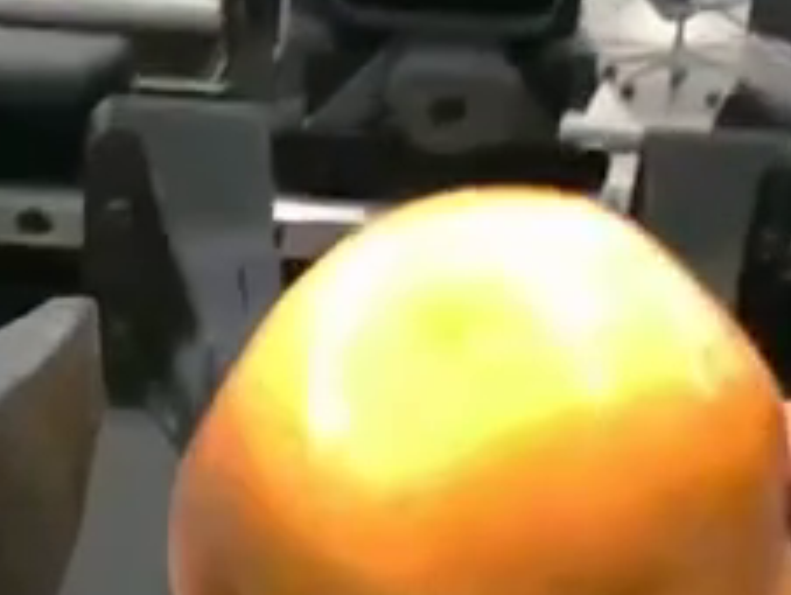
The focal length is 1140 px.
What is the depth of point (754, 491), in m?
0.10
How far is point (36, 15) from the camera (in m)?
0.94
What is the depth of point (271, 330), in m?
0.11
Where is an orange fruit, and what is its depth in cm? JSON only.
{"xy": [491, 579], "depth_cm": 8.9}
